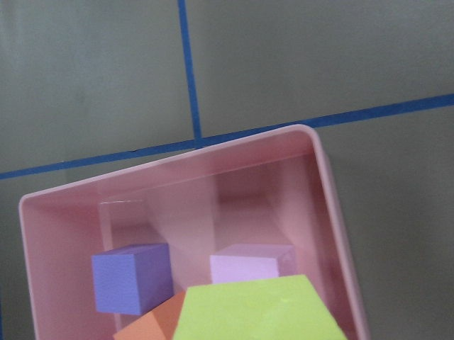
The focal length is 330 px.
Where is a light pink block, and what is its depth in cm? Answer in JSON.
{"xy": [248, 261], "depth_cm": 28.5}
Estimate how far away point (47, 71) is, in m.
0.495
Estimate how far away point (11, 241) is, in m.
0.525
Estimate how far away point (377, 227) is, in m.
0.300
